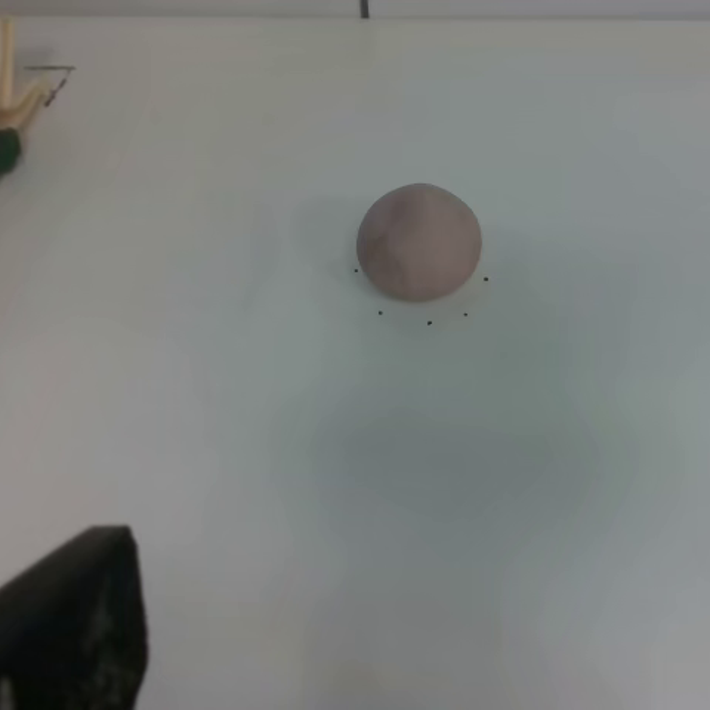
Would the peach make it through a 5 centimetres-wide passage? Format: JSON

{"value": false}

